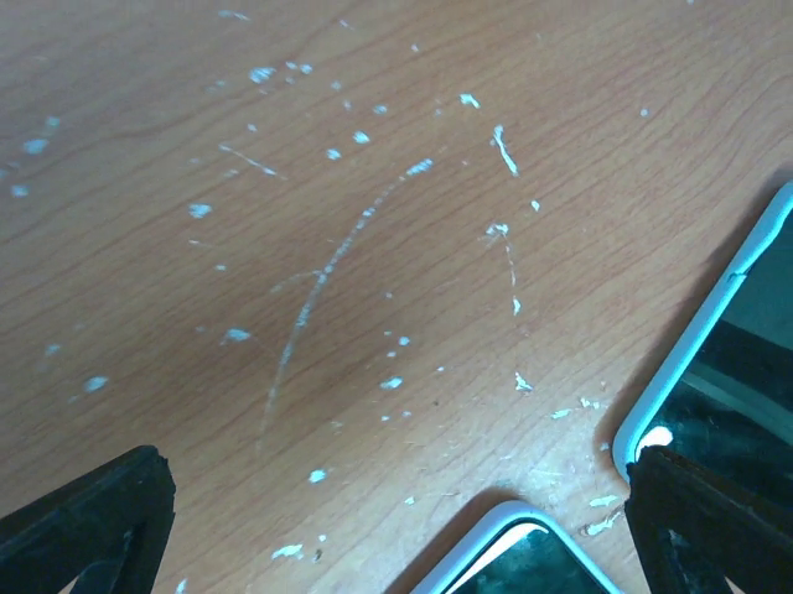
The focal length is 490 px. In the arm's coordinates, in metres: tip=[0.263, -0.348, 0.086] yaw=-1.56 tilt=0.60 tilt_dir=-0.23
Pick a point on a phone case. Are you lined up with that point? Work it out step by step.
Phone case: at (766, 229)
Where the gripper would land if lowered straight down: (365, 429)
Error right in the picture ≈ 0.156 m
Error up in the picture ≈ 0.075 m
Picture right, in the arm's axes = (cos(yaw), sin(yaw)) = (cos(-1.56), sin(-1.56)) = (0.011, -1.000)
Picture up, in the arm's axes = (-sin(yaw), cos(yaw)) = (1.000, 0.011)
Move = error right × picture right + error up × picture up = 0.156 × (0.011, -1.000) + 0.075 × (1.000, 0.011) = (0.077, -0.155) m
New position = tip + move = (0.263, -0.348) + (0.077, -0.155) = (0.340, -0.503) m
Length of the move = √(0.077² + (-0.155)²) = 0.173 m
Lined up (within 0.02 m)? 0.173 ≥ 0.02, so no
